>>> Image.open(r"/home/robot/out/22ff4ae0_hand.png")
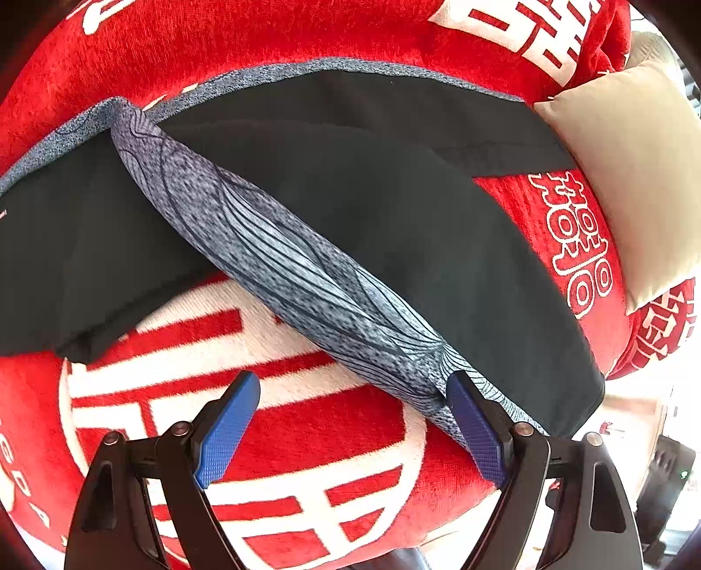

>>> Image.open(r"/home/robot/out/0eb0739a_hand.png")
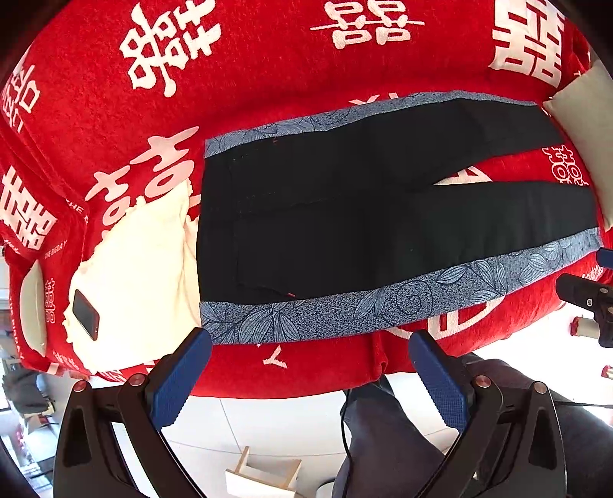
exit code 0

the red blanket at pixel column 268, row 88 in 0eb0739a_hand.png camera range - 14.6 inches
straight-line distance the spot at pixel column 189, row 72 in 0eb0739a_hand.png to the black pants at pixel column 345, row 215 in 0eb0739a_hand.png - 15.7 inches
